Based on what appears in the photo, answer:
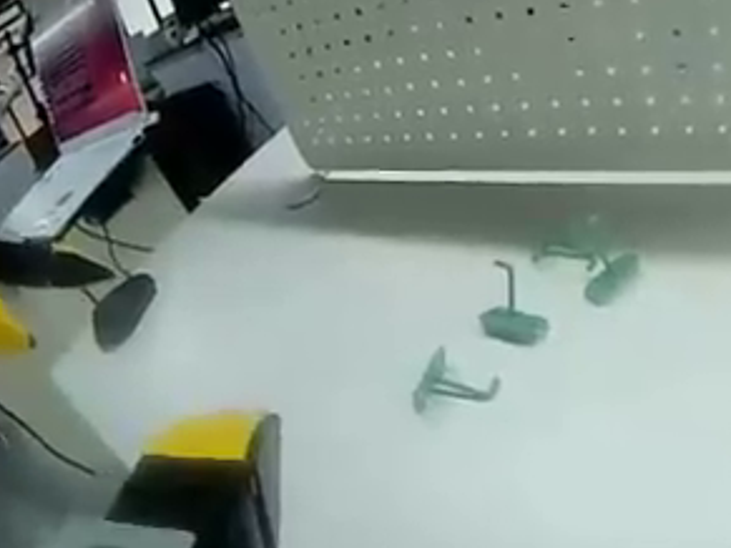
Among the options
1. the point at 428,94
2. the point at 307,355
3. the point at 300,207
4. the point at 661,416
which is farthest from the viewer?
the point at 300,207

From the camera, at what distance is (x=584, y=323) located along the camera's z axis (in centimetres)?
31.3

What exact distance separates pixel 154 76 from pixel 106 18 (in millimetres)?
2634

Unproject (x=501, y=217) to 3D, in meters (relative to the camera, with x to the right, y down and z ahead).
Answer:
(0.111, -0.046, 0.426)

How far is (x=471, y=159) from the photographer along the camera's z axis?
1.524 ft

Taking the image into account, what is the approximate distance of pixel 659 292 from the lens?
0.979 ft

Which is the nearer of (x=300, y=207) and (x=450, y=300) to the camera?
(x=450, y=300)

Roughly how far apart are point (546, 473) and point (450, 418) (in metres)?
0.070

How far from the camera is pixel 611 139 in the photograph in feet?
1.195

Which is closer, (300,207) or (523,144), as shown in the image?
(523,144)

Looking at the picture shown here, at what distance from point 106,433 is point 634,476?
432mm

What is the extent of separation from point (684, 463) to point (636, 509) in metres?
0.034

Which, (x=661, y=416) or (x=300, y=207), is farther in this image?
(x=300, y=207)

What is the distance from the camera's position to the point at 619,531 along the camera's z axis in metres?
0.214

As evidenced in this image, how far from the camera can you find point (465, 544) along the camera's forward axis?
0.812 feet

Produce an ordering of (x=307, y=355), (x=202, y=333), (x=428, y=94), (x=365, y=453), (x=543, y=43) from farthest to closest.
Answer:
(x=202, y=333) > (x=428, y=94) > (x=307, y=355) > (x=543, y=43) > (x=365, y=453)

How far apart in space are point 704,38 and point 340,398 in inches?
13.50

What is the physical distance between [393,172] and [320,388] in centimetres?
25.4

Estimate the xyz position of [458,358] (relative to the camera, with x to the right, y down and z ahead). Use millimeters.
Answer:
(58, 55, 342)

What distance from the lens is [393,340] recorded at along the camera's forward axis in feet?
1.243

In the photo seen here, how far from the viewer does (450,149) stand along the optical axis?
0.469m

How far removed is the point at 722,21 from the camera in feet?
0.815

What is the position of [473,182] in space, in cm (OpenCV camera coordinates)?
(10.0, -8.5, 48.0)
